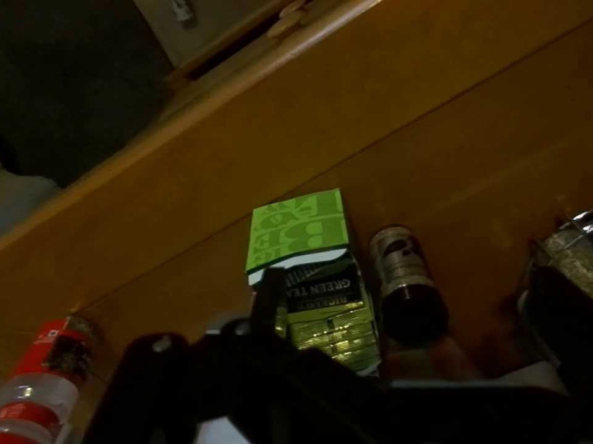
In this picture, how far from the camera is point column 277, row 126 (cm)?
31.9 cm.

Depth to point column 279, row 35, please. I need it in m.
0.677 m.

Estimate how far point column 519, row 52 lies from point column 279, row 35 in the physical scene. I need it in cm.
45.3 cm.

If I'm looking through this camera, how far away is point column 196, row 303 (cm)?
40.2 cm.

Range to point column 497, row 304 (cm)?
40.5 cm.

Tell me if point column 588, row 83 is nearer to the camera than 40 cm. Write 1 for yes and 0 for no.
1

